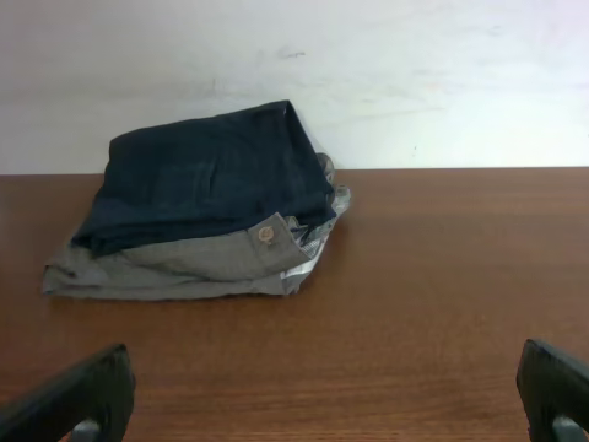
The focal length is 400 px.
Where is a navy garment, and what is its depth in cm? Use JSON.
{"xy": [203, 173], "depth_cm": 44.4}
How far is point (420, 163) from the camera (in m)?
0.620
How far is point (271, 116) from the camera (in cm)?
52.3
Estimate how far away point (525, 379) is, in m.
0.092
